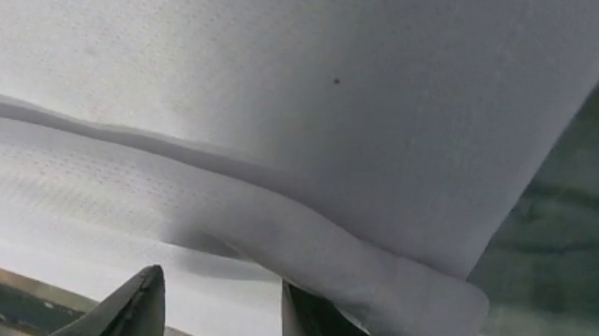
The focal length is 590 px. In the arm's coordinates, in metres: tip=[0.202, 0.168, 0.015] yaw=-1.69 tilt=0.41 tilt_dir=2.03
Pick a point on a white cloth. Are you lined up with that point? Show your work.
White cloth: pixel (307, 65)
Spot straight below the gripper: (227, 266)
Offset right in the image ≈ 0.013 m
Offset up in the image ≈ 0.078 m
Image right, in the arm's axes = (cos(yaw), sin(yaw)) = (cos(-1.69), sin(-1.69)) = (-0.119, -0.993)
Image up, in the arm's axes = (-sin(yaw), cos(yaw)) = (0.993, -0.119)
Move = offset right × image right + offset up × image up = 0.013 × (-0.119, -0.993) + 0.078 × (0.993, -0.119) = (0.076, -0.022) m
New position = tip + move = (0.202, 0.168) + (0.076, -0.022) = (0.278, 0.146) m
Length of the move = √(0.076² + (-0.022)²) = 0.079 m
Lined up (within 0.02 m)? 0.079 ≥ 0.02, so no
